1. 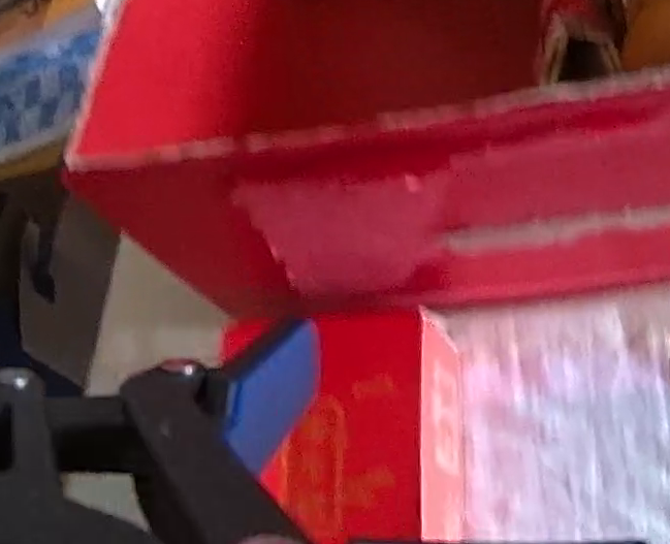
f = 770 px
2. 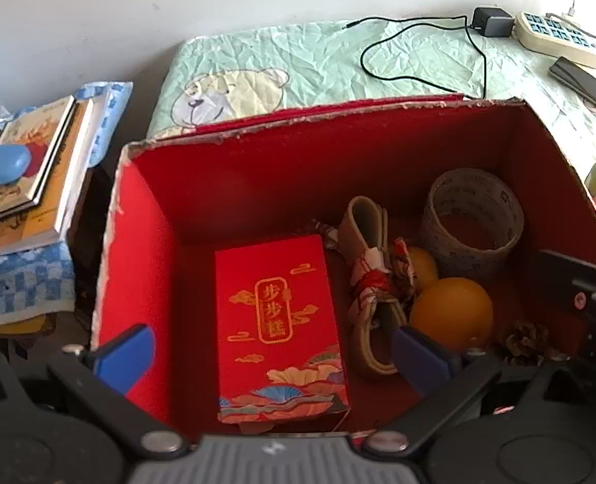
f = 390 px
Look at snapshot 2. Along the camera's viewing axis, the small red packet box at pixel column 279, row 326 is twenty-five centimetres out.
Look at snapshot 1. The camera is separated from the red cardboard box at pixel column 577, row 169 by twenty centimetres.
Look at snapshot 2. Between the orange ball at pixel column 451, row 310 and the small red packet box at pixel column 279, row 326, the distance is eleven centimetres.
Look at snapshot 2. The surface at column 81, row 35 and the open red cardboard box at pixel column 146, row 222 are fifty-one centimetres apart.
